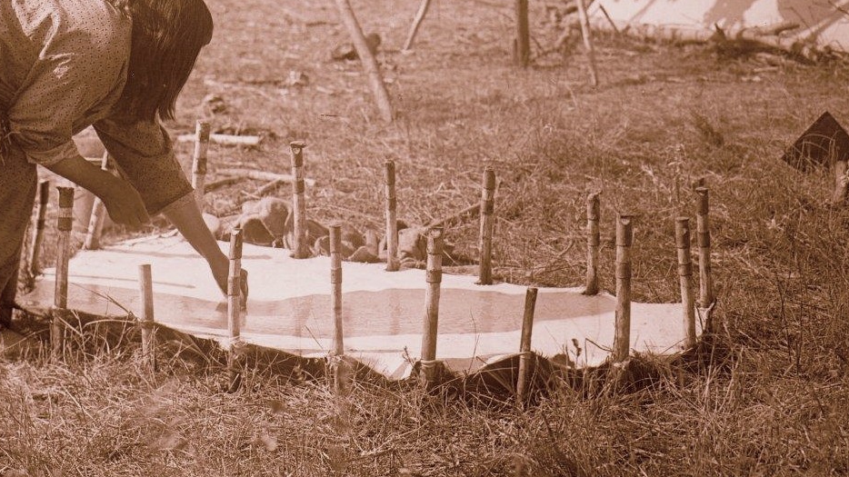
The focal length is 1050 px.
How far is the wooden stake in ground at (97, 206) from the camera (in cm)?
344.5
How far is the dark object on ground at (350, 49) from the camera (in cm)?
626.6
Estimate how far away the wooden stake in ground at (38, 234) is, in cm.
317.2
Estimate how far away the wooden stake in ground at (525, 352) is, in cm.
233.6
